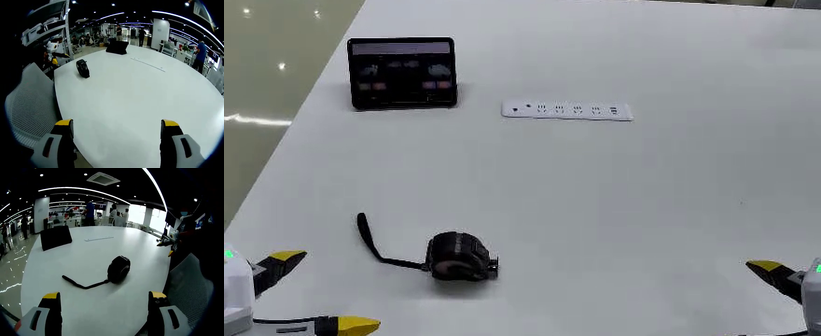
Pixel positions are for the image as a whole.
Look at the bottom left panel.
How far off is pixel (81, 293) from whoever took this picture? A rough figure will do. Its depth is about 200 millimeters.
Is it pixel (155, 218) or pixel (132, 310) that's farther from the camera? Pixel (155, 218) is farther.
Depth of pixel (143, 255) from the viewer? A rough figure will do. It's roughly 486 millimeters from the lens.
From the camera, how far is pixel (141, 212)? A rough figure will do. Somewhere near 4564 millimeters.
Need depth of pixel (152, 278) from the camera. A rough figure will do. That's 292 millimeters.
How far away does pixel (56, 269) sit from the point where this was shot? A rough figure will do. The camera is 259 millimeters from pixel (56, 269).
